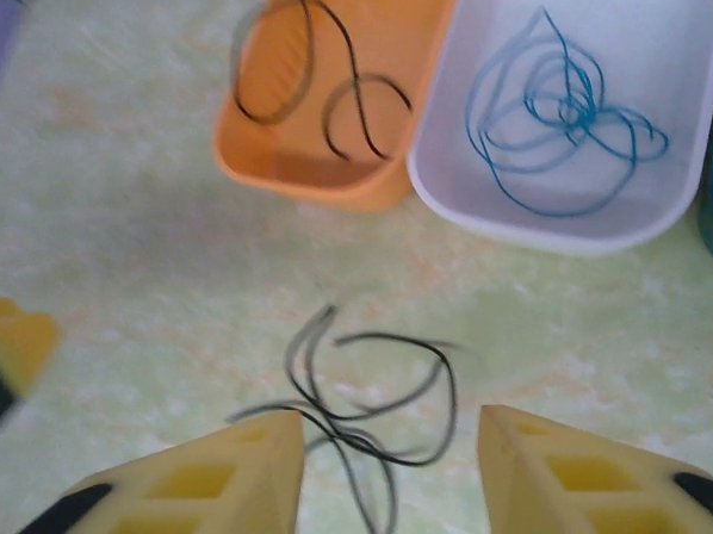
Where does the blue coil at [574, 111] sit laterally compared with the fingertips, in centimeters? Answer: Looks like 13.7 centimeters to the right.
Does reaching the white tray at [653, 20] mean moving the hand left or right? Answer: Easy: right.
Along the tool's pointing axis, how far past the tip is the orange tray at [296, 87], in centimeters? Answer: Approximately 37.0 centimeters.
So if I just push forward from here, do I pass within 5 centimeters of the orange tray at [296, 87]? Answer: No
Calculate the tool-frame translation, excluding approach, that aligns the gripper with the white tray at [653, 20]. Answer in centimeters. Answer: The gripper should go 19.6 centimeters to the right and 8.3 centimeters up.
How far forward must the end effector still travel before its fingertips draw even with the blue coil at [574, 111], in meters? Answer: That'd be 0.278 meters.
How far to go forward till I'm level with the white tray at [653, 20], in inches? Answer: Close to 12.0 inches.
